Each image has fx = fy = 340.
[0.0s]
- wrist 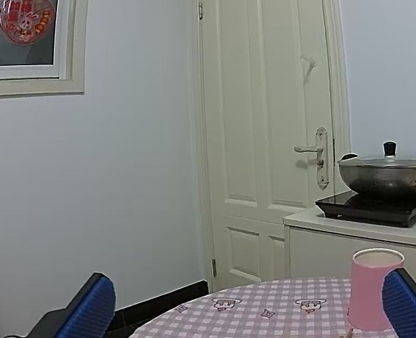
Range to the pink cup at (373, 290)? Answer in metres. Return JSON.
{"estimate_m": 0.41}
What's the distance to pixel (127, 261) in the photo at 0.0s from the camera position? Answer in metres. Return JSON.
{"estimate_m": 1.75}
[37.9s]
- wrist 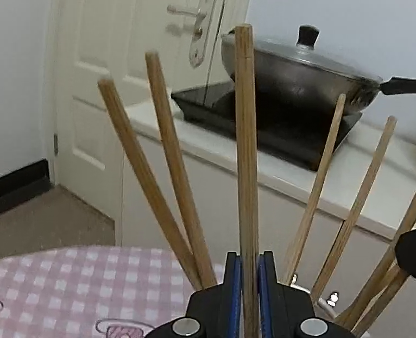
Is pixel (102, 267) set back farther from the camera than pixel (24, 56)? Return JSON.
{"estimate": false}
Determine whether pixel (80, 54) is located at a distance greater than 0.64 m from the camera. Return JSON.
{"estimate": true}
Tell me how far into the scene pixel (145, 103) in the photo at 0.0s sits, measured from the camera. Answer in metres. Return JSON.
{"estimate_m": 1.81}
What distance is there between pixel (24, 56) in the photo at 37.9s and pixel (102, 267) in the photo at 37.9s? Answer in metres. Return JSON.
{"estimate_m": 1.38}
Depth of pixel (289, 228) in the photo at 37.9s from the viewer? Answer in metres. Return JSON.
{"estimate_m": 0.44}
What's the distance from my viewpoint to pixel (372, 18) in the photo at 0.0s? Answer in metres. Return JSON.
{"estimate_m": 1.08}
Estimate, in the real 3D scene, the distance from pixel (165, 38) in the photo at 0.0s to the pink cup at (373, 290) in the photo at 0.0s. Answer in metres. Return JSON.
{"estimate_m": 1.80}
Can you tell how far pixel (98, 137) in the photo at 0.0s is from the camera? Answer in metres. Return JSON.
{"estimate_m": 1.66}
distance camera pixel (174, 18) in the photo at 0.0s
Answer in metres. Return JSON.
{"estimate_m": 1.89}
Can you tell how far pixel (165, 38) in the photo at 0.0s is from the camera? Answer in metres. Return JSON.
{"estimate_m": 1.87}
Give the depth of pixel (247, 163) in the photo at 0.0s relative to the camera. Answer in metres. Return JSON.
{"estimate_m": 1.69}
